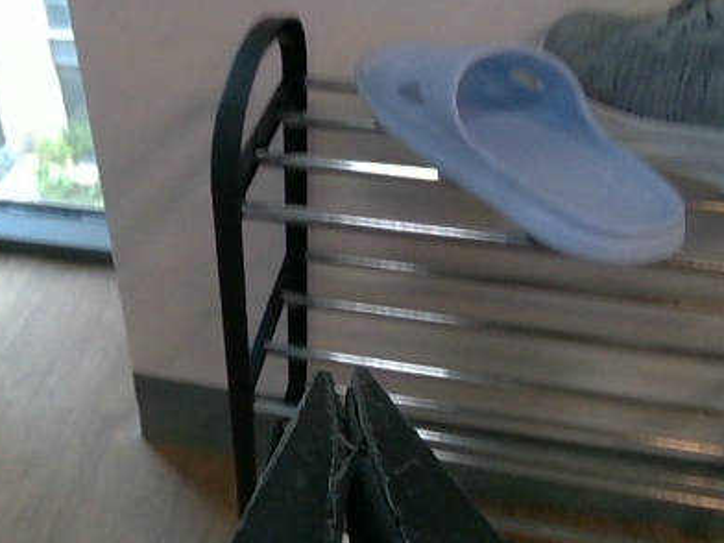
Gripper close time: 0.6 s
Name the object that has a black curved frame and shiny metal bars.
It is a shoe rack.

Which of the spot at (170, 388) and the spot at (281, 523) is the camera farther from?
the spot at (170, 388)

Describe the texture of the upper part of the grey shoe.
It looks ribbed, like a knitted fabric.

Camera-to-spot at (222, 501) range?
about 34.5 inches

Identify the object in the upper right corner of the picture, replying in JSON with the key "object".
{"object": "grey shoe"}

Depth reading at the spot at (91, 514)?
about 33.5 inches

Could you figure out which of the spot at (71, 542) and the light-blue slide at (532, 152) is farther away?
the spot at (71, 542)

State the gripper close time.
0.6 s

